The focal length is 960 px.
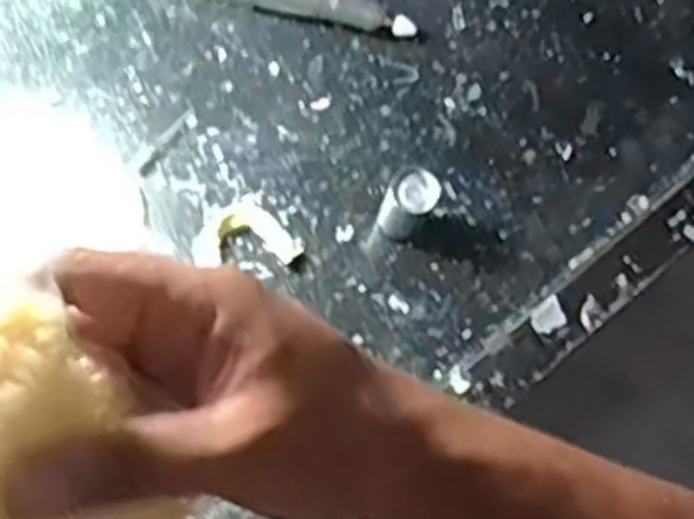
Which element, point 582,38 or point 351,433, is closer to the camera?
point 351,433

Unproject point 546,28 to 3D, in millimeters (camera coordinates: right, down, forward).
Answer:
(122, -142, 609)

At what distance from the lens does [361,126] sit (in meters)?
0.57

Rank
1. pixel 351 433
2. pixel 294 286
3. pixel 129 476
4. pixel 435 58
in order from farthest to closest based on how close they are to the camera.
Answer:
pixel 435 58, pixel 294 286, pixel 351 433, pixel 129 476

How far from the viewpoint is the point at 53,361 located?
0.24 metres

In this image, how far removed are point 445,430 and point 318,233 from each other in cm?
26.5

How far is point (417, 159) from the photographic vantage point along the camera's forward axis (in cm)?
57.2

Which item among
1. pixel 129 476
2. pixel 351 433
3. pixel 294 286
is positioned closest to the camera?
pixel 129 476

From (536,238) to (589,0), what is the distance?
0.16 m

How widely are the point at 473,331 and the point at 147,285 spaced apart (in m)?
0.30

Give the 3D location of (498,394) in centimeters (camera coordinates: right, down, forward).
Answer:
(8.3, 7.4, 53.3)

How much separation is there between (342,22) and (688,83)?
0.21 metres

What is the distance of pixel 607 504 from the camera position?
0.30 m

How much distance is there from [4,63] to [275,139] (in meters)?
0.17

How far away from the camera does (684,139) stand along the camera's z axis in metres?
0.59

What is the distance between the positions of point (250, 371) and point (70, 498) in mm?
61

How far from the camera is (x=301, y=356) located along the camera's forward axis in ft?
0.91

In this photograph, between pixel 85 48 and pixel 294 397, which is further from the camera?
pixel 85 48

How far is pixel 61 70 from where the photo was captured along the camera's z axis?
0.56m

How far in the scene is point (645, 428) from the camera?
4.486 feet

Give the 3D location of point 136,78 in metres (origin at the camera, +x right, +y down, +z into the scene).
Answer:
(-0.125, -0.107, 0.566)

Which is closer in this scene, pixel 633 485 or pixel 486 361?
pixel 633 485

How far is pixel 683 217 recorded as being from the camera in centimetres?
58.0
